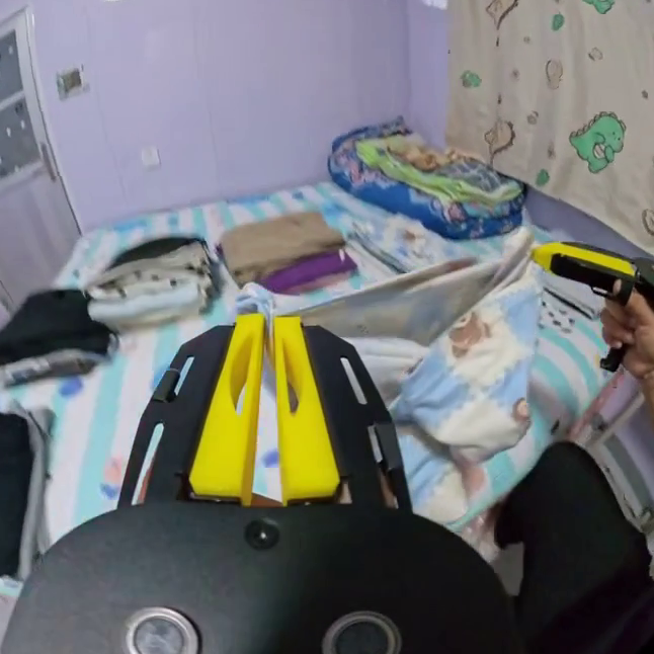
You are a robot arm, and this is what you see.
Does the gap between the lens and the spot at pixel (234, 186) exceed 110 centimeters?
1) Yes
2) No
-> 1)
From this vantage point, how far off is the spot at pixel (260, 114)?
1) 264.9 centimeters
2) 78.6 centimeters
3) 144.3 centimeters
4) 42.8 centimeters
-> 3)
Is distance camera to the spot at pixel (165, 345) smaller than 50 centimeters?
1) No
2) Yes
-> 1)
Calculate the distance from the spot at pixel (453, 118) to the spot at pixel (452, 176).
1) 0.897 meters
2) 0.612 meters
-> 2)
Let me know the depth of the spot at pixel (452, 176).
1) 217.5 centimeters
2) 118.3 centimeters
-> 2)
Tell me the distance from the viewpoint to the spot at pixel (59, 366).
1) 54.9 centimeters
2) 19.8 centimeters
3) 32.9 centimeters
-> 1)
